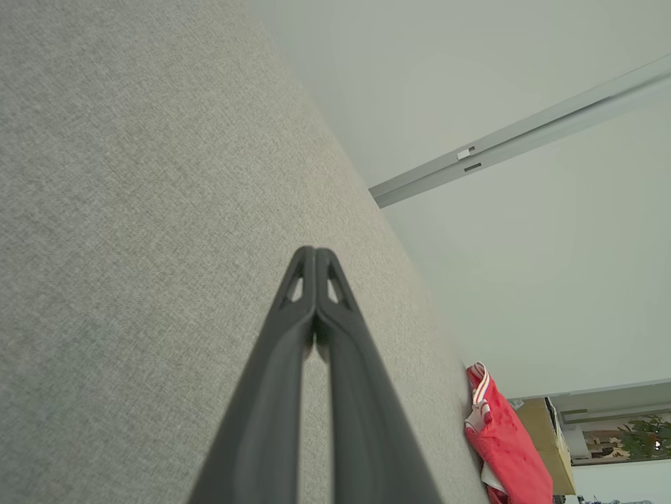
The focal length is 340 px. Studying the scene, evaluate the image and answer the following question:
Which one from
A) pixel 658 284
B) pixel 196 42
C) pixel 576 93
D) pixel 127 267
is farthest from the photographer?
pixel 658 284

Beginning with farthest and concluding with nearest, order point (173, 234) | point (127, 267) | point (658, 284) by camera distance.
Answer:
point (658, 284)
point (173, 234)
point (127, 267)

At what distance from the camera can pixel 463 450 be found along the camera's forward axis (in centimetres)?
43.0

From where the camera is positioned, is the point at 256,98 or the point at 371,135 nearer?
the point at 256,98

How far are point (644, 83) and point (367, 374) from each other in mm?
843

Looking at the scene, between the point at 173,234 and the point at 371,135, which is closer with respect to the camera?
the point at 173,234

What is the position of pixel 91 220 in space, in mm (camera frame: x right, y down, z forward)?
(-103, -13, 134)

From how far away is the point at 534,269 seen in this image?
89.8 centimetres

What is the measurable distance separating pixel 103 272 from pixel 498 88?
0.72 m

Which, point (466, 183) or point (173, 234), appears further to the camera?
point (466, 183)

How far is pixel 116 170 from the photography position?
0.485 ft

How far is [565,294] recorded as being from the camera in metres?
0.93

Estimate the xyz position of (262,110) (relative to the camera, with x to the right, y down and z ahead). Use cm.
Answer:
(-6.0, -11.7, 27.2)

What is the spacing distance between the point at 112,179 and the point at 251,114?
13.7 centimetres

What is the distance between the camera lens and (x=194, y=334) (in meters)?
0.16

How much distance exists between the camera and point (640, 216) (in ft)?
2.56

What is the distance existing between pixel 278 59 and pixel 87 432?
0.35 m

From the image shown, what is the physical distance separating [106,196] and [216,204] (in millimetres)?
62

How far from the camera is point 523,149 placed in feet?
2.32

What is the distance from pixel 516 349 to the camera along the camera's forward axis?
108.3cm

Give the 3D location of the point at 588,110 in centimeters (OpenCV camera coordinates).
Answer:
(47.2, -26.5, 65.6)

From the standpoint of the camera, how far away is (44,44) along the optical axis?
0.13 metres

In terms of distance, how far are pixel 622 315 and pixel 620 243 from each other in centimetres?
24.4
